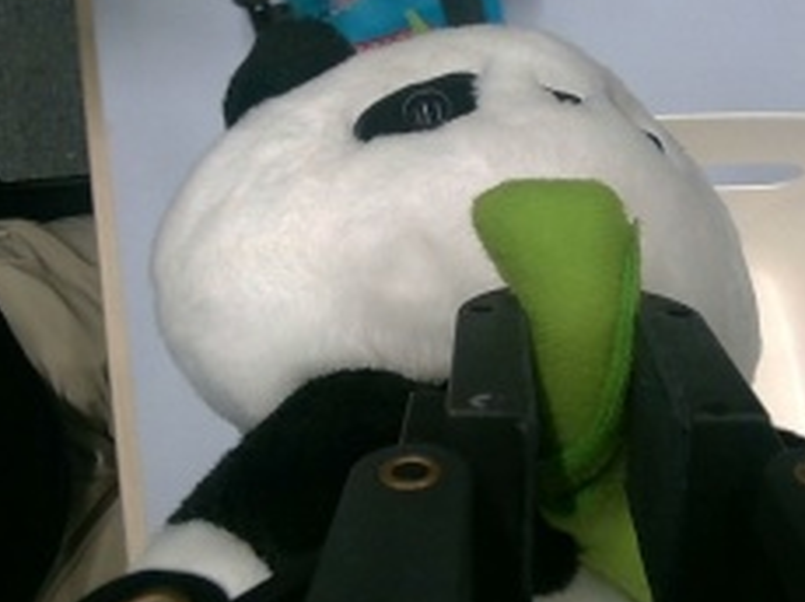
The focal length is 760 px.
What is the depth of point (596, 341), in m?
0.097
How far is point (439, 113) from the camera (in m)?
0.147
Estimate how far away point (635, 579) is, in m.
0.097
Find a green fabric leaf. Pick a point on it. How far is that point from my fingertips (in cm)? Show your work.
Where the fingertips would meet: pixel (556, 338), depth ≈ 11.2 cm
Green fabric leaf: pixel (568, 334), depth ≈ 9.7 cm
Ahead = object depth - fingertip depth = 9.7 - 11.2 = -1.5 cm
Right of the fingertips ≈ 0.0 cm
Down from the fingertips ≈ -0.1 cm
Straight-line distance = sqrt(ahead^2 + right^2 + down^2) = sqrt((-1.5)^2 + 0.0^2 + (-0.1)^2) = 1.5 cm
